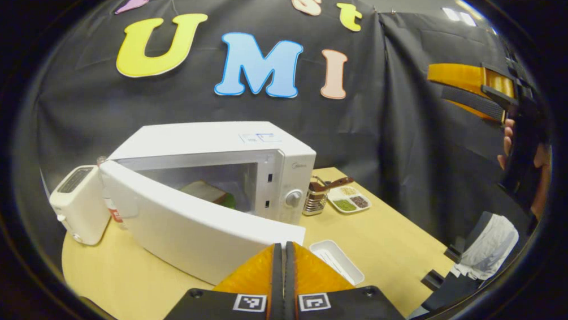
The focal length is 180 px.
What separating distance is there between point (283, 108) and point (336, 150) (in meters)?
0.397

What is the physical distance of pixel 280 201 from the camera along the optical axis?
1.345ft

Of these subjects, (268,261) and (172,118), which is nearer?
(268,261)

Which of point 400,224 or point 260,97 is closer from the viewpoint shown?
point 400,224

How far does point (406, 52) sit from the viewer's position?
698mm

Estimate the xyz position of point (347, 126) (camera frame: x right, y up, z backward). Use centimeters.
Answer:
(34.0, 20.8, -91.4)

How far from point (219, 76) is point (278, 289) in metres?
0.695

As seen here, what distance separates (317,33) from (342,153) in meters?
0.739

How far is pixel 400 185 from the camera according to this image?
0.871m

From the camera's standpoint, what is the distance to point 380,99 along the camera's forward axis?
906 mm

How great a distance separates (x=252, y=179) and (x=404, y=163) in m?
0.861

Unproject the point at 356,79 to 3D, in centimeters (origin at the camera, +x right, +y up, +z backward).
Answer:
(40.0, 50.2, -84.5)

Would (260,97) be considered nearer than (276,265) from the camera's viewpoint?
No

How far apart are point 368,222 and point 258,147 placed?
1.552 feet

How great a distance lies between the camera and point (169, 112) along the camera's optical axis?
53.1 centimetres

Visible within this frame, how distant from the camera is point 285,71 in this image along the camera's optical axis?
67.1cm

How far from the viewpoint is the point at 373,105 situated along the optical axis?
0.907m

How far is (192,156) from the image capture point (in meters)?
0.296

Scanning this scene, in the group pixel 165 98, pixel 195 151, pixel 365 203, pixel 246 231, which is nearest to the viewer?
pixel 246 231

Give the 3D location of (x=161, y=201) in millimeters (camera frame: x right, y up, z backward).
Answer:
(-131, -50, -156)

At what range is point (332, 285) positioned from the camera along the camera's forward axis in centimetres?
7.5

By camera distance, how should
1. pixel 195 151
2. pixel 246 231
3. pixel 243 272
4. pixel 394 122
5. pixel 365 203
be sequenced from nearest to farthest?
pixel 243 272 → pixel 246 231 → pixel 195 151 → pixel 365 203 → pixel 394 122

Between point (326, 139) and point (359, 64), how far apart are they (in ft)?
1.747
